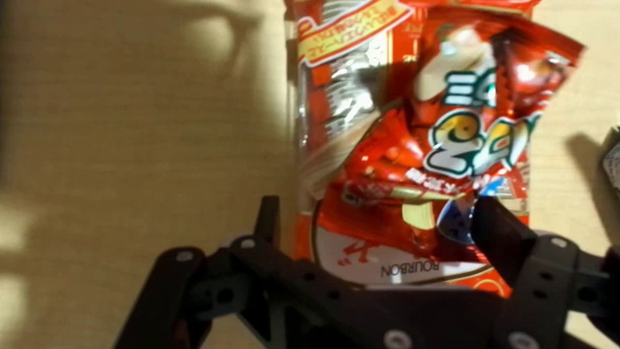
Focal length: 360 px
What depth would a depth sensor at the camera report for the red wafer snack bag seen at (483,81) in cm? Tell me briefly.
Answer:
The red wafer snack bag seen at (483,81) sits about 14.9 centimetres away.
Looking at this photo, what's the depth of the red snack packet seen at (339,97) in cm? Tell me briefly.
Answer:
The camera is 17.7 centimetres from the red snack packet seen at (339,97).
